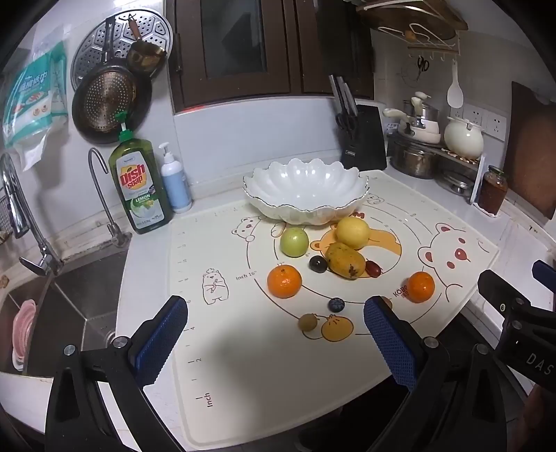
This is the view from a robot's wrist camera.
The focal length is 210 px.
The distance between the lens and the green fruit @ (294, 242) is 340mm.
Seen from the camera, the mango @ (346, 260) lies at a depth of 294mm.
The distance between the lens and the mat @ (243, 365) is 215mm.
Looking through the camera, the pump bottle @ (176, 181) is about 469mm away.
The depth of the dish soap bottle @ (141, 184) is 398mm.
Of the red grape @ (373, 268) and the small brown fruit @ (308, 322), the one in front from the camera's view is the small brown fruit.
